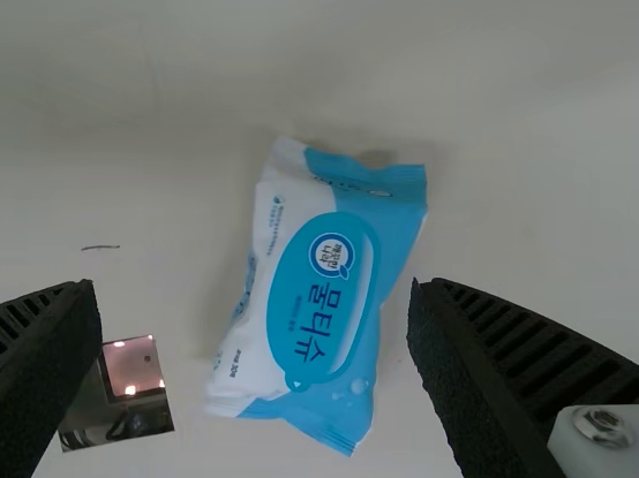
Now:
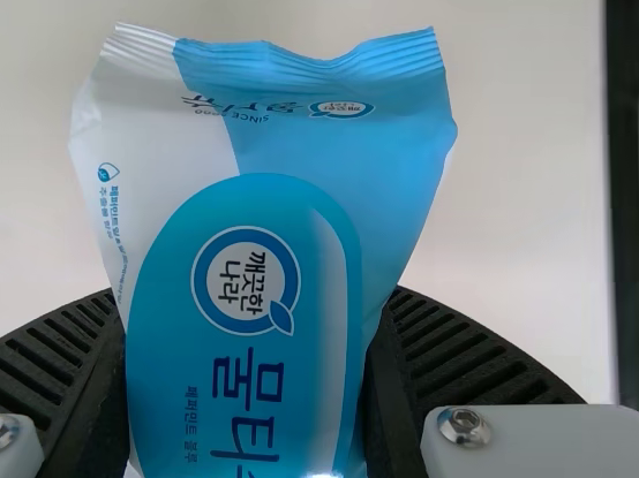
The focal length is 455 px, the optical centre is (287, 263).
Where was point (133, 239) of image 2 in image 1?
moved
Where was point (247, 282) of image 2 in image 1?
moved
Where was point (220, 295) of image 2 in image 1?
moved
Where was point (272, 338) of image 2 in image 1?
moved
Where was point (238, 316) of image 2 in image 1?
moved
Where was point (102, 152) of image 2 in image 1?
moved
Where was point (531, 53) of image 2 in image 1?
out of view
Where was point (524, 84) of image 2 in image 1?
out of view
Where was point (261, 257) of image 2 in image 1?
moved
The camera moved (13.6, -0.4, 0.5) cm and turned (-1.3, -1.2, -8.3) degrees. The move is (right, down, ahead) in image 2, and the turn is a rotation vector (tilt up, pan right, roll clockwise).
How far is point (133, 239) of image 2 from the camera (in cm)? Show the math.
Same point in image 1: it moved, so can't triangulate
Estimated depth ≈ 8.6 cm
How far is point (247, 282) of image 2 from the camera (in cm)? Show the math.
Same point in image 1: it moved, so can't triangulate
Estimated depth ≈ 8.3 cm
